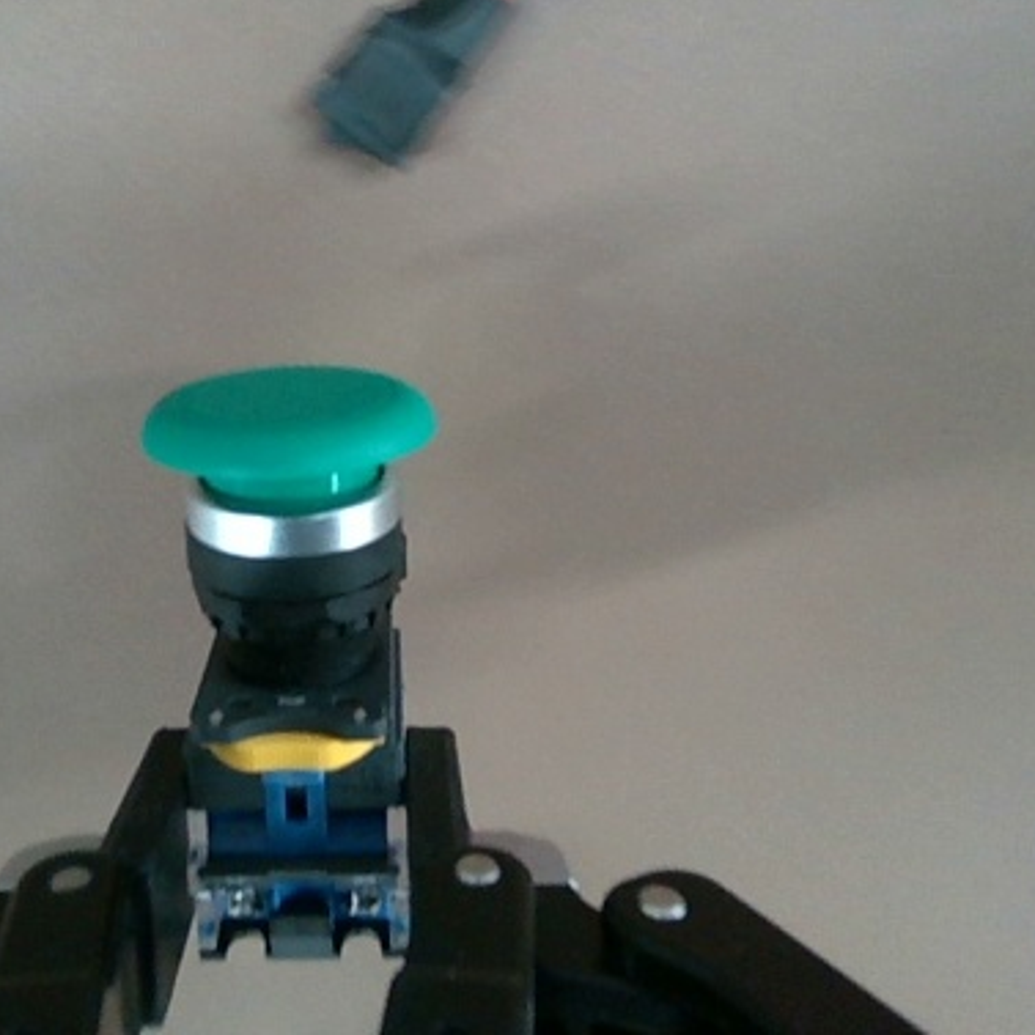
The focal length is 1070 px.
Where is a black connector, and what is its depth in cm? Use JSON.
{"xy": [404, 78], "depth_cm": 18.6}
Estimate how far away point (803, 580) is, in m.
0.23
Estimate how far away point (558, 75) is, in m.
0.20
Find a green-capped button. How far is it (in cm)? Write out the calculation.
Position in the image: (286, 421)
Opposite edges: (141, 439), (432, 439)
Size in the image = 432 − 141 = 291 px
Physical size ≈ 4.0 cm
Distance from the camera = focal length × physical size / size in the image = 1070 × 4.0 / 291 = 14.7 cm
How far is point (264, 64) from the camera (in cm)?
19.7
